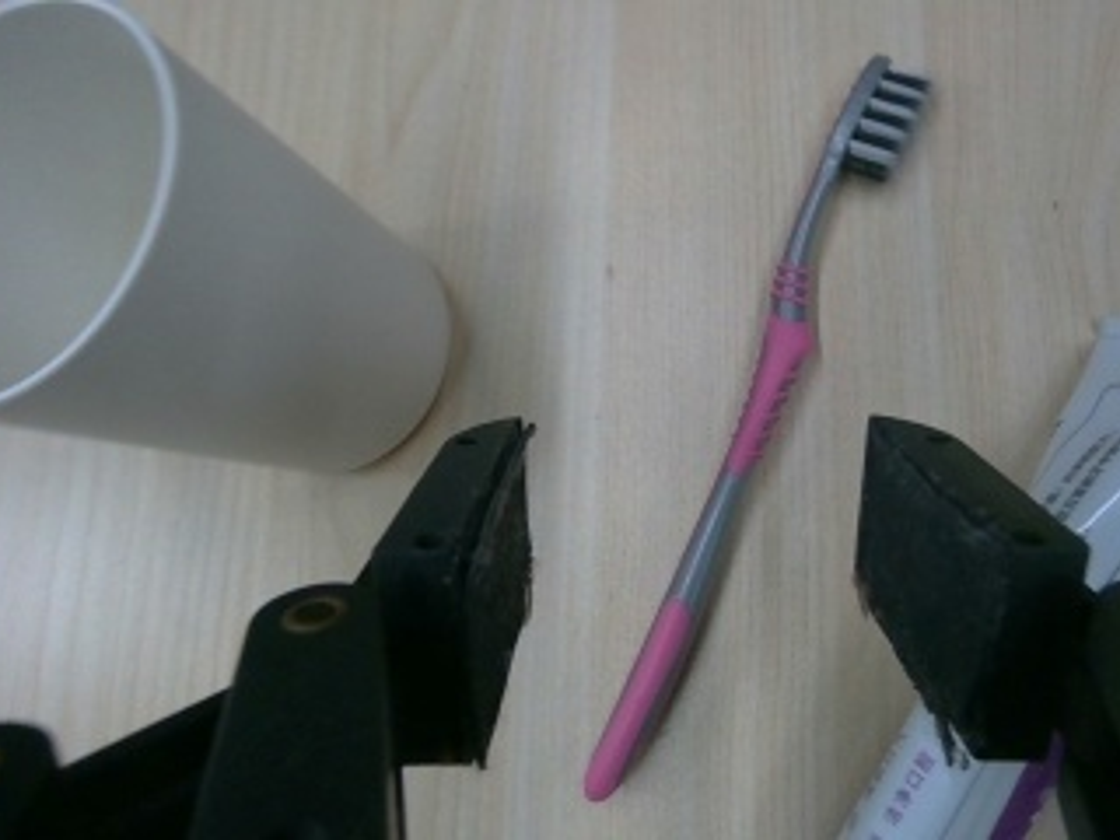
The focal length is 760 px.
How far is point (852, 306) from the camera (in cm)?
17.9
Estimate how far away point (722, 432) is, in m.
0.182
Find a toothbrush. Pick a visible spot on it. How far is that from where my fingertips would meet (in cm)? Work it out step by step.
Where the fingertips would meet: pixel (701, 471), depth ≈ 11.4 cm
Toothbrush: pixel (887, 99), depth ≈ 17.9 cm
Forward = object depth - fingertip depth = 17.9 - 11.4 = 6.5 cm
Right of the fingertips ≈ 5.0 cm
Down from the fingertips ≈ -8.4 cm
Total distance = √(forward² + right² + down²) = √(6.5² + 5.0² + (-8.4)²) = 11.7 cm
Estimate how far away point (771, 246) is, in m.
0.187
